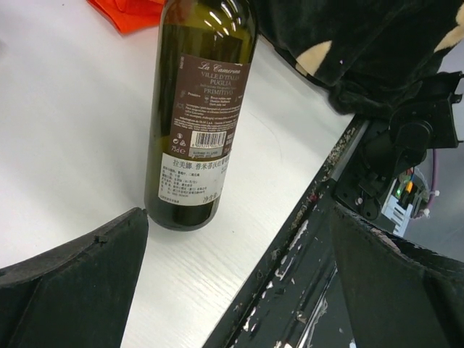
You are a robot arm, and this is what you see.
[request] If I add a logo on one half, which half keeps it off the part of the orange cloth at (133, 14), left or right?
[reply] Right.
[request] Which way should a virtual pan shift the view, right or left, so that the orange cloth at (133, 14) drifts toward the centre?
[reply] Left.
